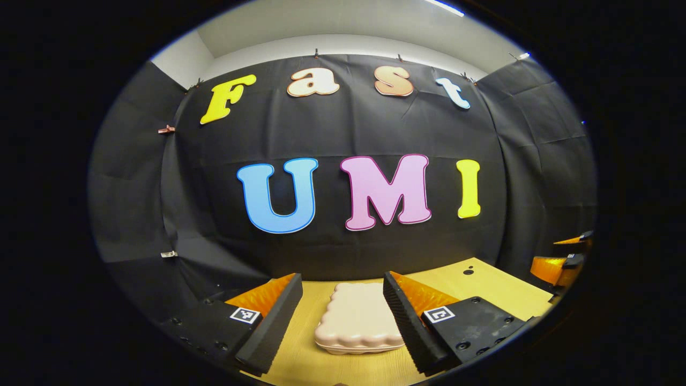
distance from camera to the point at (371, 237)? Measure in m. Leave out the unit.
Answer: 0.677
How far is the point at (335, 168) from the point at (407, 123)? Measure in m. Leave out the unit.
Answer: 0.373
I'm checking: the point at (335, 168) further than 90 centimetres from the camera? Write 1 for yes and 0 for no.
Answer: 0
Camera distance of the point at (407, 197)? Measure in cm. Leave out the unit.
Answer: 64.7
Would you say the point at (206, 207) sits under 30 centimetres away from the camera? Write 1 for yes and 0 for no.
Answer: 0
